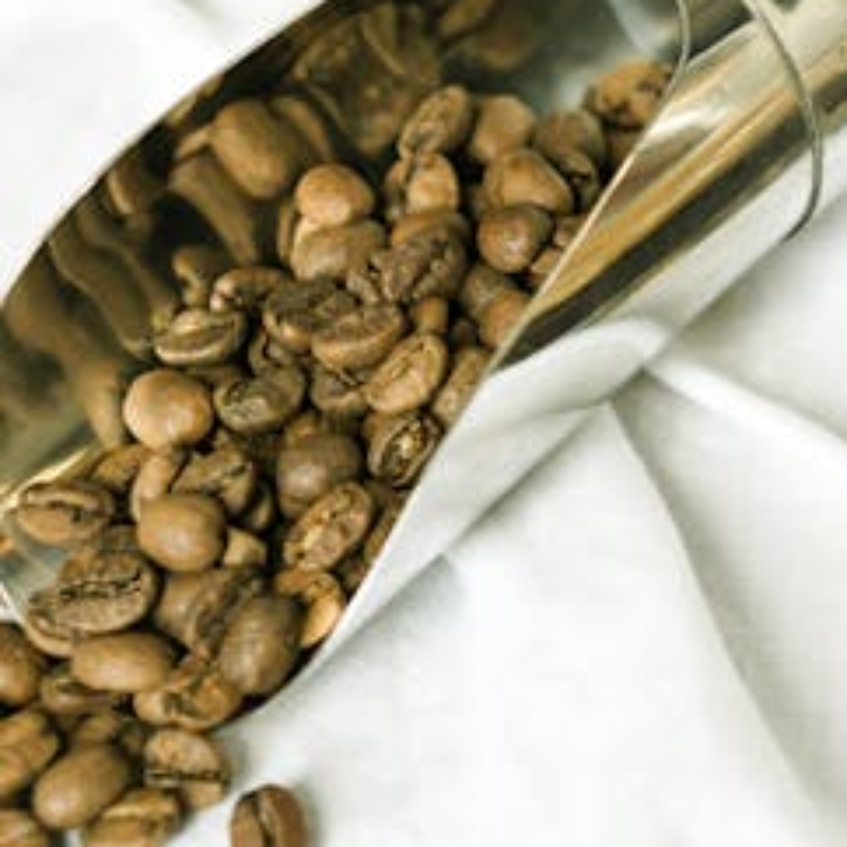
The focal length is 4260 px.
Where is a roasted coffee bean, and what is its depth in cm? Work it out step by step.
Pixel: (99, 593)
Edge pixels: (33, 610), (155, 575)
Span in the image = sqrt((155 - 33)**2 + (610 - 575)**2) = 127 px
Actual span ~ 1.2 cm
Depth = focal length * actual span / span in the image = 4260 * 1.2 / 127 = 40.3 cm
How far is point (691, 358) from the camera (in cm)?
42.3
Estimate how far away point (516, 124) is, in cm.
43.1
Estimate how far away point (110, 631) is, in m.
0.399
